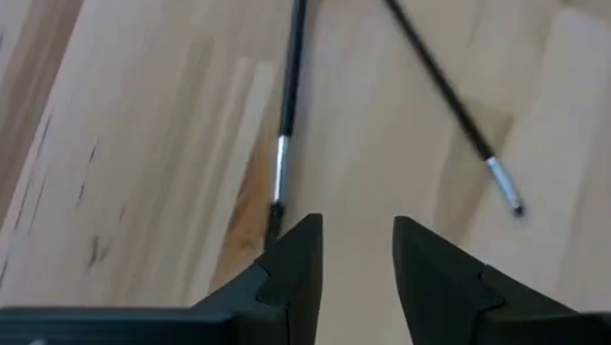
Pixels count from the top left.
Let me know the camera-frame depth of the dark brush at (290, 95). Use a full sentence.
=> The dark brush at (290, 95) lies at roughly 0.176 metres from the camera.
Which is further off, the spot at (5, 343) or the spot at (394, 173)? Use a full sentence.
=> Seen from the camera, of the spot at (5, 343) and the spot at (394, 173) the further one is the spot at (394, 173).
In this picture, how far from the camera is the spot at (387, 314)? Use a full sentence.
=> The depth of the spot at (387, 314) is 0.182 metres.
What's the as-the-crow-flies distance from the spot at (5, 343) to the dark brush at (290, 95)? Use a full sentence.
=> Between the spot at (5, 343) and the dark brush at (290, 95), the distance is 0.150 metres.
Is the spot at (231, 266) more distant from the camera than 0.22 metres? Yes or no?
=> no
